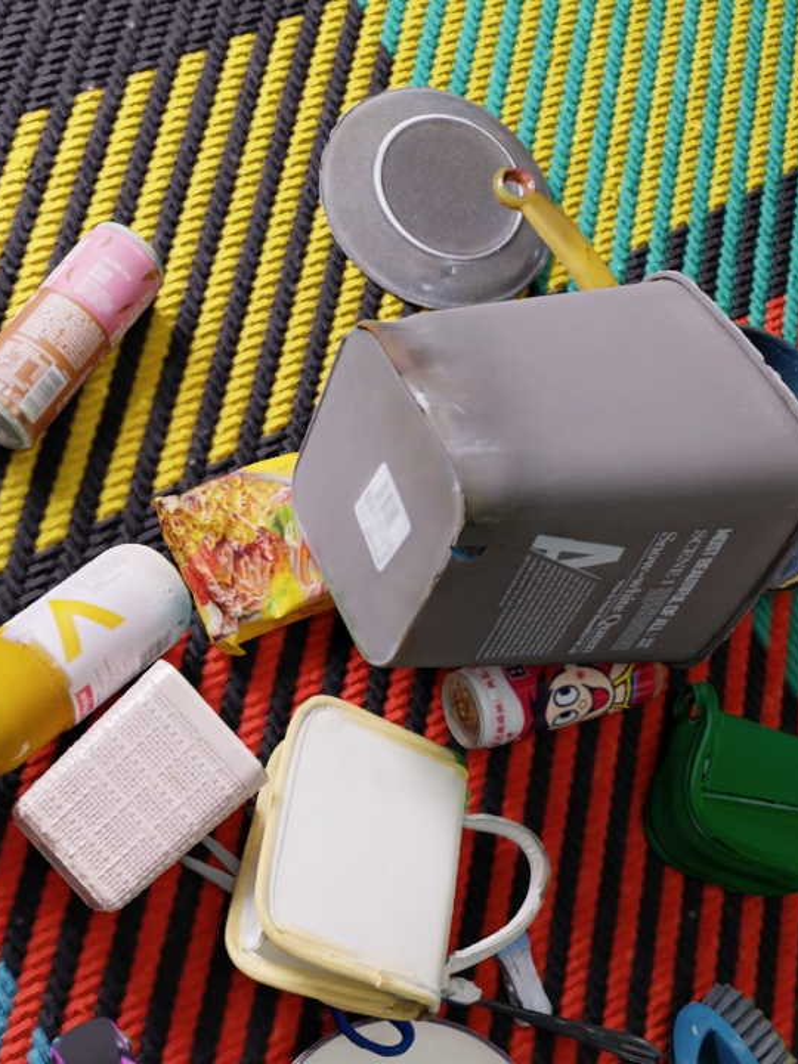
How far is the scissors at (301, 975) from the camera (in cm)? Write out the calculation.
Edges: (245, 852), (436, 1059)
Real size parallel to the image plane ≈ 15.9 cm
Size in pixels = √((436 − 245)² + (1059 − 852)²) = 282 px
Focal length ≈ 1360 px
Depth = focal length × real size / size in pixels = 1360 × 15.9 / 282 = 76.7 cm
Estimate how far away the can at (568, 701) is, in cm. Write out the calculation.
Edges: (441, 695), (663, 691)
Real size parallel to the image plane ≈ 14.0 cm
Size in pixels = √((663 − 441)² + (695 − 691)²) = 222 px
Depth = focal length × real size / size in pixels = 1360 × 14.0 / 222 = 85.8 cm
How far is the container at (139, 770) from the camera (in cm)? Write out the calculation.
Edges: (50, 864), (216, 713)
Real size parallel to the image plane ≈ 12.4 cm
Size in pixels = √((216 − 50)² + (864 − 713)²) = 224 px
Depth = focal length × real size / size in pixels = 1360 × 12.4 / 224 = 75.3 cm
